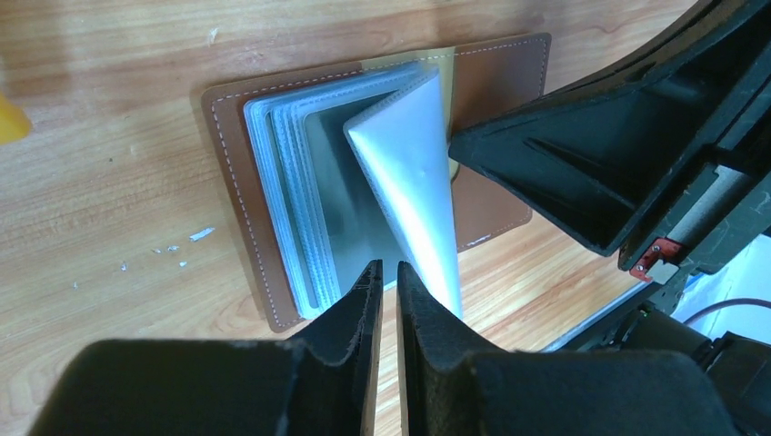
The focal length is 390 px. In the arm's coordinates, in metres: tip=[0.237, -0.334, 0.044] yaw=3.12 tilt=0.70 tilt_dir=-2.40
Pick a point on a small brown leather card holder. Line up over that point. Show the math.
Small brown leather card holder: at (494, 68)
Where the gripper would land: (353, 236)
Gap right in the picture ~ 0.077 m
Gap up in the picture ~ 0.068 m
Picture right, in the arm's axes = (cos(yaw), sin(yaw)) = (cos(3.12), sin(3.12)) = (-1.000, 0.022)
Picture up, in the arm's axes = (-sin(yaw), cos(yaw)) = (-0.022, -1.000)
Move = gap right * picture right + gap up * picture up = 0.077 * (-1.000, 0.022) + 0.068 * (-0.022, -1.000) = (-0.078, -0.066) m
New position = tip + move = (0.237, -0.334) + (-0.078, -0.066) = (0.159, -0.400) m
Length of the move = sqrt((-0.078)**2 + (-0.066)**2) = 0.102 m
Lined up to begin with (within 0.02 m)? 0.102 >= 0.02, so no
